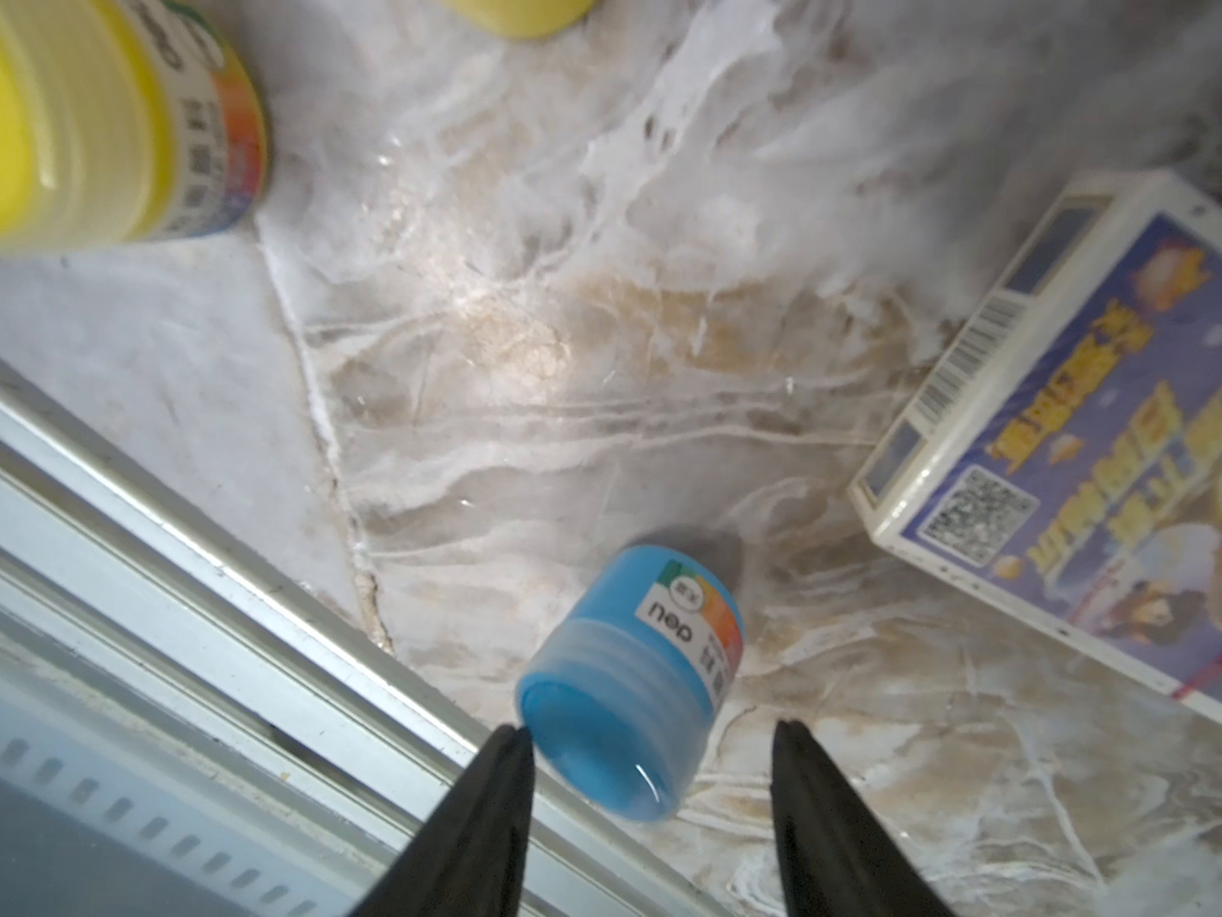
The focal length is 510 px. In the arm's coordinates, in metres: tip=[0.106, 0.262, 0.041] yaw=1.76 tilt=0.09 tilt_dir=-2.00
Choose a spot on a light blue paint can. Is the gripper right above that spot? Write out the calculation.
Light blue paint can: pixel (630, 676)
Where the gripper would land: (657, 749)
Gap right in the image: about -0.004 m
Gap up in the image: about 0.015 m
Image right, in the arm's axes = (cos(yaw), sin(yaw)) = (cos(1.76), sin(1.76)) = (-0.188, 0.982)
Image up, in the arm's axes = (-sin(yaw), cos(yaw)) = (-0.982, -0.188)
Move = gap right * image right + gap up * image up = -0.004 * (-0.188, 0.982) + 0.015 * (-0.982, -0.188) = (-0.014, -0.007) m
Goal = tip + move = (0.106, 0.262) + (-0.014, -0.007) = (0.092, 0.255) m
Distance to move = sqrt((-0.014)^2 + (-0.007)^2) = 0.016 m
Lined up (within 0.02 m)? 0.016 < 0.02, so yes
